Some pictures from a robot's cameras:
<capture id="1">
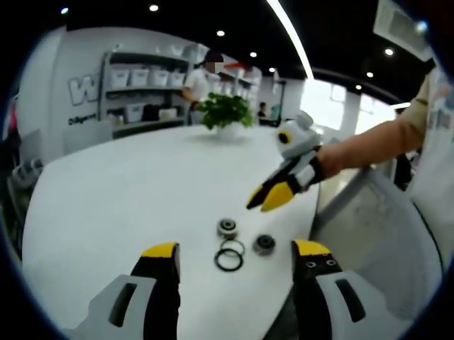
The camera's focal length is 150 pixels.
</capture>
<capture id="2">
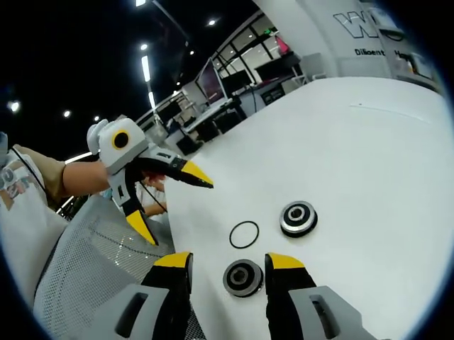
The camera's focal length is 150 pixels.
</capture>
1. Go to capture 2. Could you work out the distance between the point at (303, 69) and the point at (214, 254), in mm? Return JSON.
{"result_mm": 2486}
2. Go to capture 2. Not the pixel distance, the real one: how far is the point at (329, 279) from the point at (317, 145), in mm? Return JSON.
{"result_mm": 239}
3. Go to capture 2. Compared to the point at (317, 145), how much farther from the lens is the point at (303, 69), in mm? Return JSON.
{"result_mm": 1306}
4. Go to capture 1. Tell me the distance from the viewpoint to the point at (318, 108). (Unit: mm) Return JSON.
{"result_mm": 4044}
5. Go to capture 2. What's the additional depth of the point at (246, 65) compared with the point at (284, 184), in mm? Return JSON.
{"result_mm": 2618}
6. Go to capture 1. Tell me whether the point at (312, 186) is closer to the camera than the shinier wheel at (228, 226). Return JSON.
{"result": false}
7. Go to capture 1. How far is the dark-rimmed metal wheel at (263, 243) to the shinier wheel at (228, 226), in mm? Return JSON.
{"result_mm": 74}
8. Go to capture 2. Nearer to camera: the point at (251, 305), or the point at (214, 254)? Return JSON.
{"result": "point at (251, 305)"}
